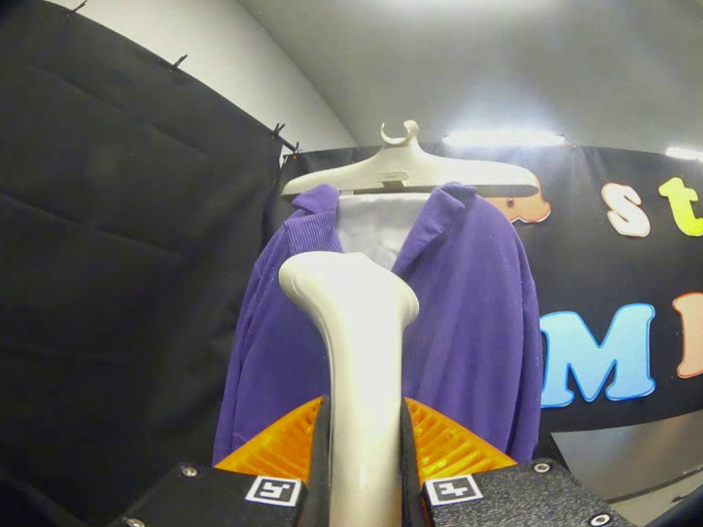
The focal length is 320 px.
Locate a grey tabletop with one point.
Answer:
(656,458)

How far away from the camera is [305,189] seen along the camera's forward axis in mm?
478

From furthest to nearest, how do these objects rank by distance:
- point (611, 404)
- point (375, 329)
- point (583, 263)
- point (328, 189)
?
1. point (583, 263)
2. point (611, 404)
3. point (328, 189)
4. point (375, 329)

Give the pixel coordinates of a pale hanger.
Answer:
(413, 171)

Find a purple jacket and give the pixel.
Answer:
(471, 316)

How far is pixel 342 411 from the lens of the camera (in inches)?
4.74

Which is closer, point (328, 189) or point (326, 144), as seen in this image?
point (328, 189)

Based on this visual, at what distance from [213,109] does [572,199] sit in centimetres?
128.8

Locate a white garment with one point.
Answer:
(378, 229)

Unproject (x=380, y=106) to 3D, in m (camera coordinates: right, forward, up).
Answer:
(0.269, 2.733, 1.743)

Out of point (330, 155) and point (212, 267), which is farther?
point (330, 155)

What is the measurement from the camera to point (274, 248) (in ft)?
1.334

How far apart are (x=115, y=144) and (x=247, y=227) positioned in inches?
22.54

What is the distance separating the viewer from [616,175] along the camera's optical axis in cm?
80.2

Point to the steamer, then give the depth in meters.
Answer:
[359, 356], 0.137 meters

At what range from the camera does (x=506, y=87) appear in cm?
203.2

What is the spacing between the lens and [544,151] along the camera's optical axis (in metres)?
0.976

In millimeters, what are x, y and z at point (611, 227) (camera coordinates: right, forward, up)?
(814, 753, 131)

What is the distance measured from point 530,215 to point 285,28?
2.301 m

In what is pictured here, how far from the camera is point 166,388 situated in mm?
693

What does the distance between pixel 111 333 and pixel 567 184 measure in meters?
1.442

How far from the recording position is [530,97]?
2.048m
